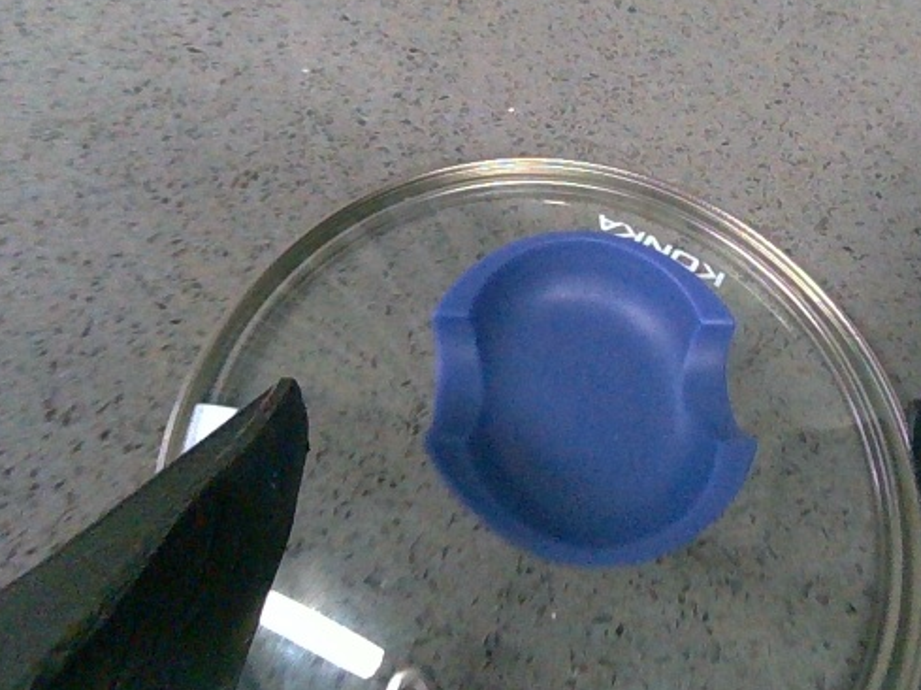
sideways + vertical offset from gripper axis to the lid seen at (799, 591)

right by 4.8 cm / down by 7.2 cm

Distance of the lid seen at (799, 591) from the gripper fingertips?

9.0 cm

